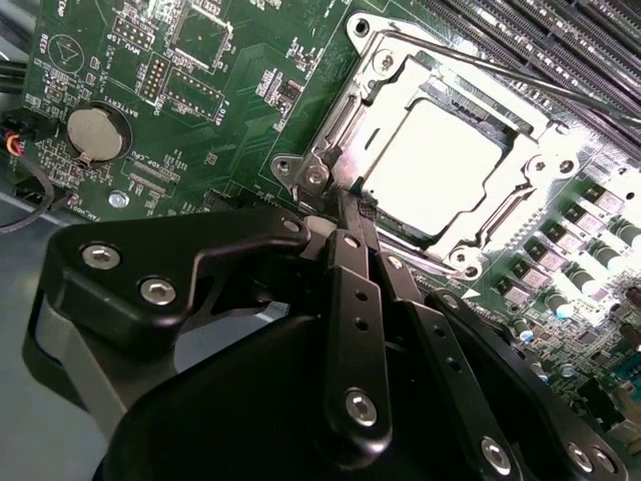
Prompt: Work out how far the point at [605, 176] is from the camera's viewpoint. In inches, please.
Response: 6.1 inches

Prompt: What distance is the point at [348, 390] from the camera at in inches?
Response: 2.6 inches

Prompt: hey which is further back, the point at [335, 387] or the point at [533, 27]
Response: the point at [533, 27]

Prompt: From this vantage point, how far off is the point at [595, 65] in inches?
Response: 5.2 inches

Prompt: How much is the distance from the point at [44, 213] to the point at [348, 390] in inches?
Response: 6.0 inches

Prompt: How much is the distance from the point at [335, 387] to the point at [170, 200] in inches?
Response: 4.9 inches

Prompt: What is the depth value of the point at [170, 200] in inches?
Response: 6.4 inches

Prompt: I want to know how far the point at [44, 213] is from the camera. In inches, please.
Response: 6.3 inches

